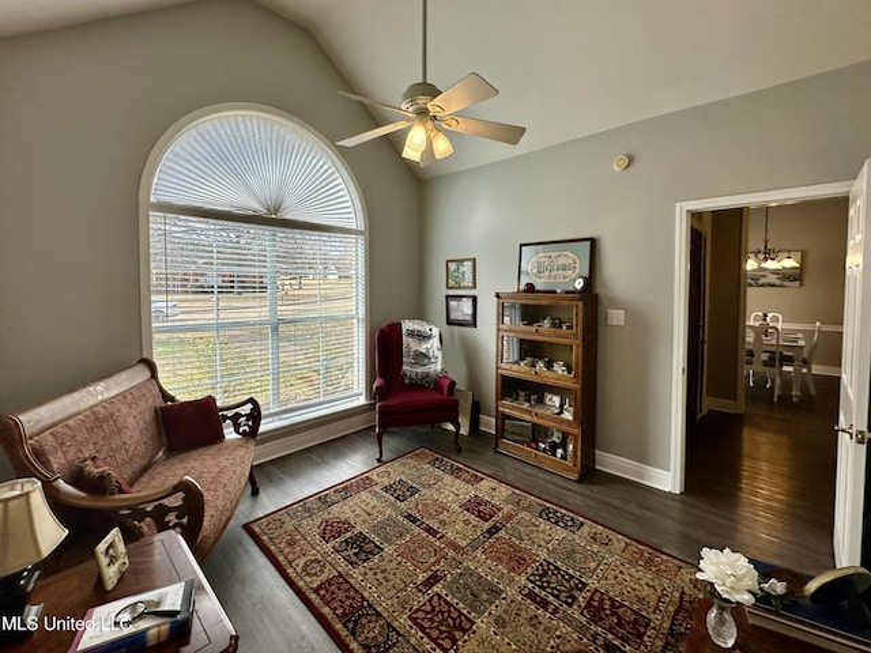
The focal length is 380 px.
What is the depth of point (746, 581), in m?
1.033
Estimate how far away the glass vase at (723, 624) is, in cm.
108.0
